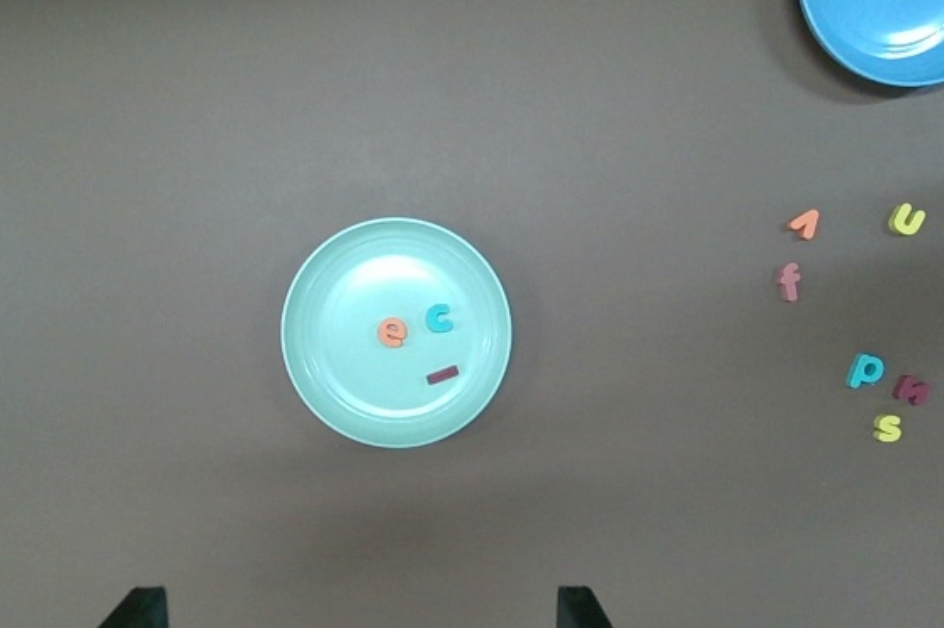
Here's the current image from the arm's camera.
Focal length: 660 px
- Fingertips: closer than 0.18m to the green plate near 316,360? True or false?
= false
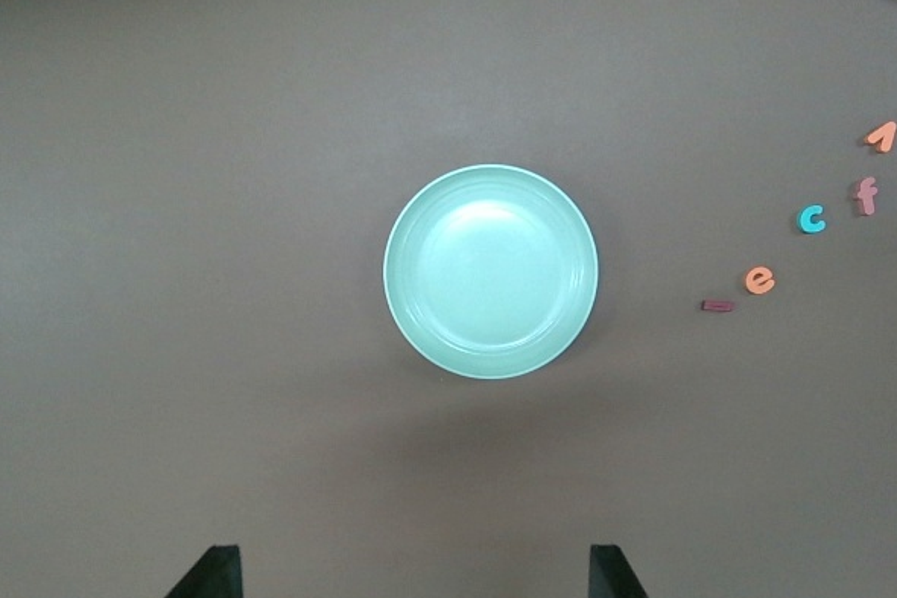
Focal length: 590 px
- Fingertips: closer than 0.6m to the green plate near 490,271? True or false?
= true
